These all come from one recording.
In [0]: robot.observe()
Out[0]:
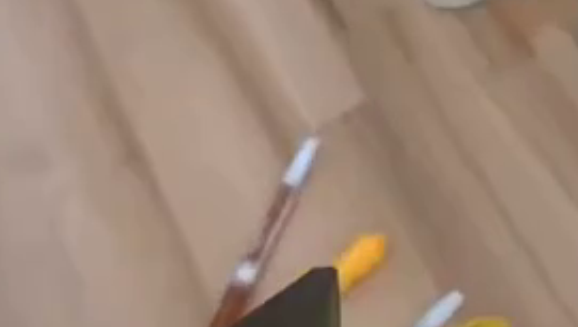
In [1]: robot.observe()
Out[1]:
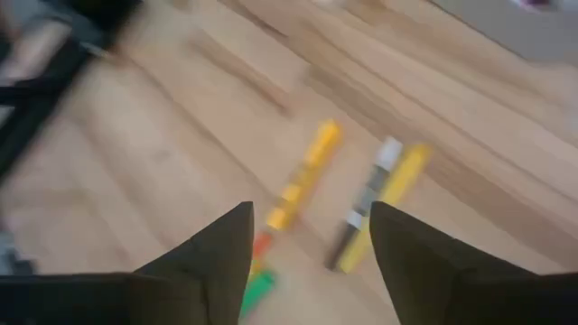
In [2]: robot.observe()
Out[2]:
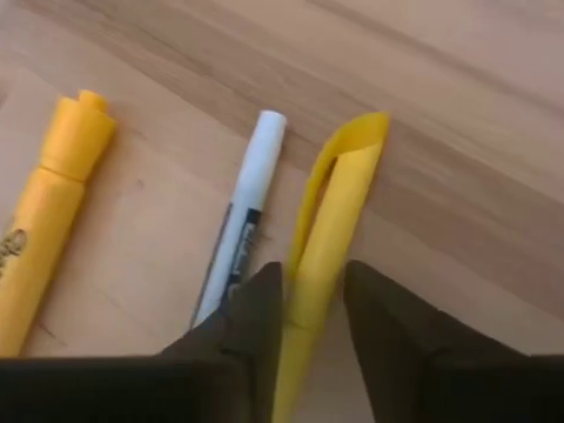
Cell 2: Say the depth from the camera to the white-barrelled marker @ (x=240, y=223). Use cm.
10.3 centimetres.
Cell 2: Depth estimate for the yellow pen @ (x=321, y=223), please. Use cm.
10.0 centimetres.
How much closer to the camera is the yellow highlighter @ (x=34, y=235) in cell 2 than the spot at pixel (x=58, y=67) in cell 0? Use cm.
37.3 centimetres.
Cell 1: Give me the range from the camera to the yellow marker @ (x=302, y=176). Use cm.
29.2 centimetres.
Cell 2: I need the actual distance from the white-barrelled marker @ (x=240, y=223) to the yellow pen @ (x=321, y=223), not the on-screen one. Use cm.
2.2 centimetres.
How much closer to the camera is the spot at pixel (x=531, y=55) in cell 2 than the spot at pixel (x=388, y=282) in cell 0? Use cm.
26.6 centimetres.
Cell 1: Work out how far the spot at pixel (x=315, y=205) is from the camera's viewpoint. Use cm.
29.6 centimetres.
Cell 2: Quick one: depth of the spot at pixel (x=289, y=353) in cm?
9.7 centimetres.
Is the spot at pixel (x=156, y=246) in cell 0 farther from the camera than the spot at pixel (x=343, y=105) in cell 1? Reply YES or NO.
YES.
